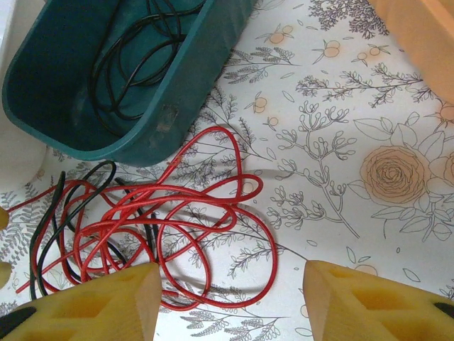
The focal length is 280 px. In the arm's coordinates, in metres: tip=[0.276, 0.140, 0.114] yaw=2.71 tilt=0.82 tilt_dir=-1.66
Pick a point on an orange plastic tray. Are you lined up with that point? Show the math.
Orange plastic tray: pixel (421, 24)
Where the gripper would land if lowered straight down: (281, 268)
Error right in the picture ~ 0.093 m
Error up in the picture ~ 0.122 m
Picture right, in the arm's axes = (cos(yaw), sin(yaw)) = (cos(2.71), sin(2.71)) = (-0.908, 0.418)
Picture up, in the arm's axes = (-sin(yaw), cos(yaw)) = (-0.418, -0.908)
Move = error right * picture right + error up * picture up = 0.093 * (-0.908, 0.418) + 0.122 * (-0.418, -0.908) = (-0.135, -0.072) m
Target = tip + move = (0.276, 0.140) + (-0.135, -0.072) = (0.141, 0.068) m
Length of the move = sqrt((-0.135)**2 + (-0.072)**2) = 0.153 m
Lined up (within 0.02 m)? 0.153 >= 0.02, so no
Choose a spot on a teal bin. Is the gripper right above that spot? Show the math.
Teal bin: pixel (46, 101)
Where the gripper would land if lowered straight down: (281, 268)
Error right in the picture ~ -0.197 m
Error up in the picture ~ 0.146 m
Picture right, in the arm's axes = (cos(yaw), sin(yaw)) = (cos(2.71), sin(2.71)) = (-0.908, 0.418)
Picture up, in the arm's axes = (-sin(yaw), cos(yaw)) = (-0.418, -0.908)
Move = error right * picture right + error up * picture up = -0.197 * (-0.908, 0.418) + 0.146 * (-0.418, -0.908) = (0.118, -0.215) m
Target = tip + move = (0.276, 0.140) + (0.118, -0.215) = (0.394, -0.075) m
Length of the move = sqrt(0.118**2 + (-0.215)**2) = 0.245 m
Lined up (within 0.02 m)? 0.245 >= 0.02, so no
